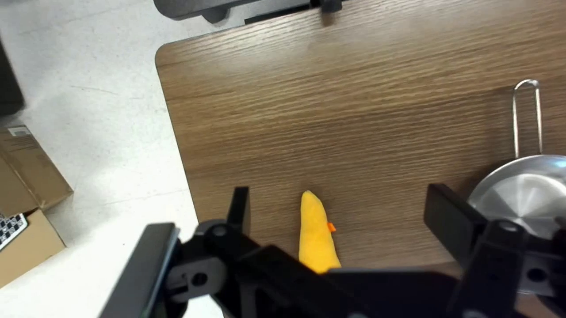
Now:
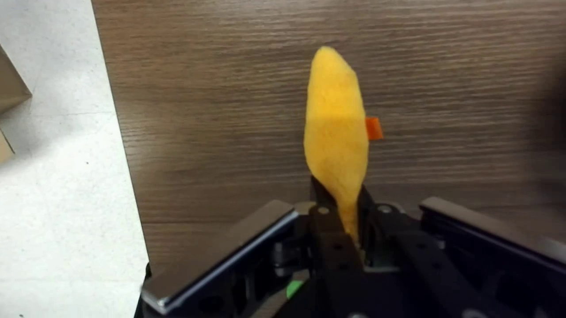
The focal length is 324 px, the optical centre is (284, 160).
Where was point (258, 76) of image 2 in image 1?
[289, 219]
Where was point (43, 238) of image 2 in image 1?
[86, 317]
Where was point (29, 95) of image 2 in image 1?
[71, 192]
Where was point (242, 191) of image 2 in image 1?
hidden
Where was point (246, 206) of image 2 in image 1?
hidden
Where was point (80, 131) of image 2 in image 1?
[116, 216]
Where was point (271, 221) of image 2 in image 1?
on the gripper
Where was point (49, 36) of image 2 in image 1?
[87, 142]
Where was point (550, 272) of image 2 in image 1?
on the gripper
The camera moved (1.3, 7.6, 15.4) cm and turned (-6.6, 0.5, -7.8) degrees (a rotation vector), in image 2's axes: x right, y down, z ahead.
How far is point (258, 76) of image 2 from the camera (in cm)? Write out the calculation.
Same point in image 1: (289, 219)
Lens distortion: small
Corrected for the turn = (289, 219) rotated by (6.6, -0.5, 7.8) degrees = (281, 181)
Parallax in y = 181 − 76 = 105 px
Pixels from centre = 181 − 160 = 21 px
Depth = (focal length × move down − pixels from centre × move ahead) / parallax = (324 × 7.6 − 21 × 15.4) / 105 = (2462.4 − 323.4) / 105 = 2139 / 105 = 20.4 cm
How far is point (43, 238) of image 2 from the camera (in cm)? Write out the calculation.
Same point in image 1: (86, 317)
Lens distortion: small
Corrected for the turn = (86, 317) rotated by (6.6, -0.5, 7.8) degrees = (74, 247)
Parallax in x = 74 − 43 = 31 px
Pixels from centre = 74 − 284 = -210 px
Depth = (focal length × move right − pixels from centre × move ahead) / parallax = (324 × 1.3 − (-210) × 15.4) / 31 = (421.2 − (-3234)) / 31 = 3655.2 / 31 = 117.9 cm
